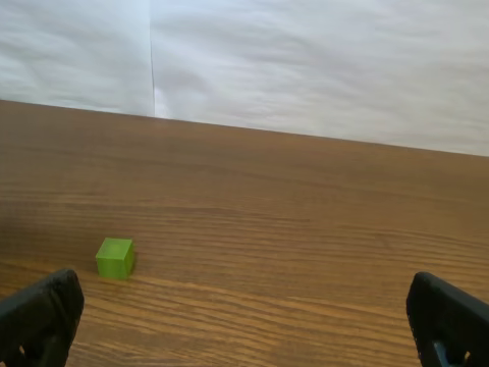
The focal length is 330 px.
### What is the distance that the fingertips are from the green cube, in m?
about 0.241 m

